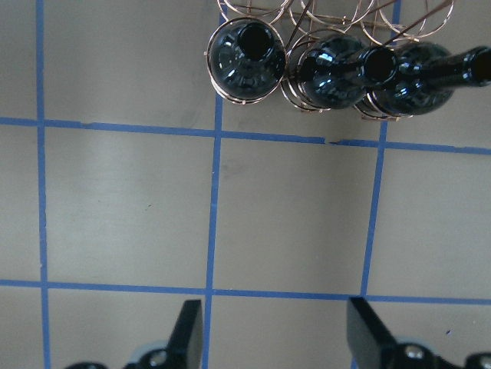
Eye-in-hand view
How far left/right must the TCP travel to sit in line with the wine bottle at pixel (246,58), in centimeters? 1.3 cm left to line up with the wine bottle at pixel (246,58).
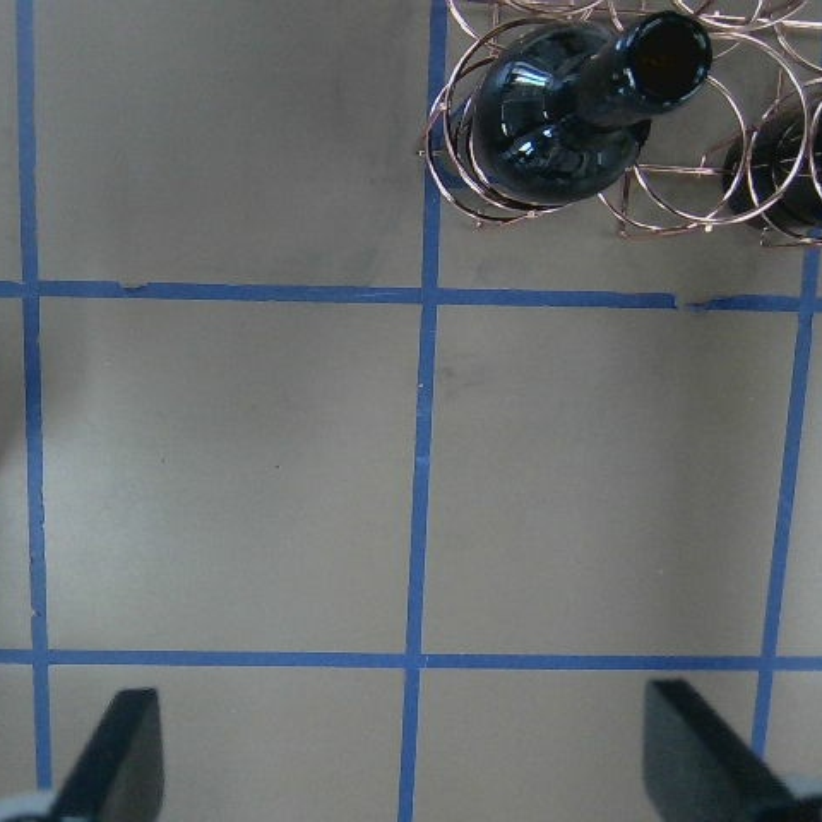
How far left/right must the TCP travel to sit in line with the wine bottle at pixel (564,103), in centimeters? 6.9 cm right to line up with the wine bottle at pixel (564,103).
